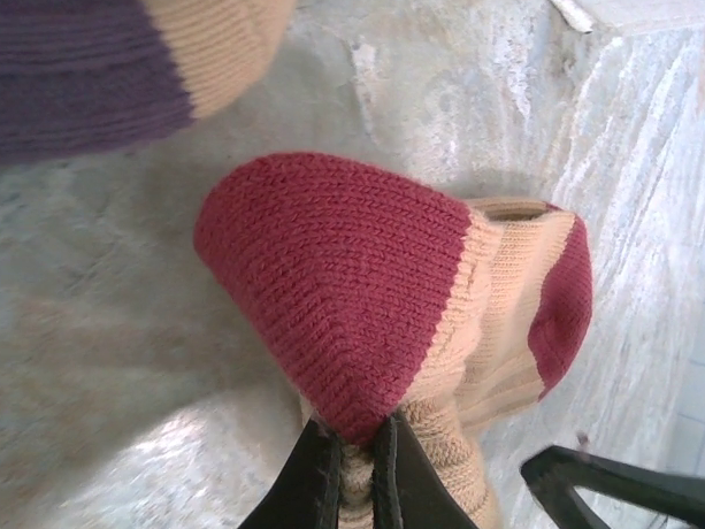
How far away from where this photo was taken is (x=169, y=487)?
9.7 cm

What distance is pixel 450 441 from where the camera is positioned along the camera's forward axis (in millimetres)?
99

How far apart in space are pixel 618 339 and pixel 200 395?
0.280 meters

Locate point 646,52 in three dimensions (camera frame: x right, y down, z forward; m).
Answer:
(0.154, -0.111, 0.235)

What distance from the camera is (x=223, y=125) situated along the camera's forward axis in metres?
0.091

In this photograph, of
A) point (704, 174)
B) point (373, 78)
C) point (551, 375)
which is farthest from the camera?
point (704, 174)

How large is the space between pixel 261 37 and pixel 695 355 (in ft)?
2.021

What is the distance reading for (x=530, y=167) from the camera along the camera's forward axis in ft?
0.576

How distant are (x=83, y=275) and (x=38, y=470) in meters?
0.036

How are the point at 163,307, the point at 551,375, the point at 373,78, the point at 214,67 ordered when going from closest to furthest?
the point at 214,67
the point at 163,307
the point at 373,78
the point at 551,375

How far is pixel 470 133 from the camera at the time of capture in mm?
146

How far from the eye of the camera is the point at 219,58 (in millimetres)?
64

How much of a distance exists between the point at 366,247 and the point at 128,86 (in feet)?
0.136

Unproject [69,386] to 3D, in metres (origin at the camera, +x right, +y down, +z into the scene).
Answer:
(-0.051, 0.022, 0.080)

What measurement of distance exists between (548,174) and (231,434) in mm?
156

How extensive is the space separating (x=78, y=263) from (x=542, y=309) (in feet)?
0.488

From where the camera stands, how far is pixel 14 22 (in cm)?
5.4

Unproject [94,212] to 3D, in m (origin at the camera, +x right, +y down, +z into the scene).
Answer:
(-0.045, -0.009, 0.078)

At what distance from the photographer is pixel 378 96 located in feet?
0.385

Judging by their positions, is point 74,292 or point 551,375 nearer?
point 74,292

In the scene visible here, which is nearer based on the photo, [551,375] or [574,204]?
[551,375]

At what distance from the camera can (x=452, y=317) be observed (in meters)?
0.088

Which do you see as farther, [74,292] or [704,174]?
[704,174]
